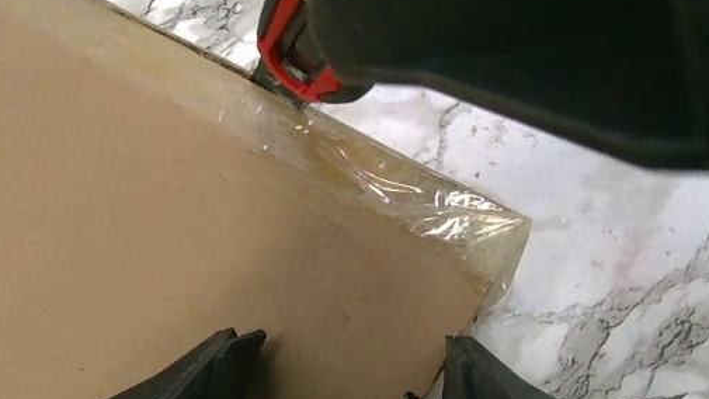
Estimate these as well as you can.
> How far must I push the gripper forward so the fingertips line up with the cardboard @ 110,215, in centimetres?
Counting only the direction the gripper points, the cardboard @ 110,215 is ahead of the jaw tips by 3.8 centimetres.
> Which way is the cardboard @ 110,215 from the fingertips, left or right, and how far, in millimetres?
The lateral offset of the cardboard @ 110,215 from the gripper fingertips is 70 millimetres left.
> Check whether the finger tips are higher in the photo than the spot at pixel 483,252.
No.
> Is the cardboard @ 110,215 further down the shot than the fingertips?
No.
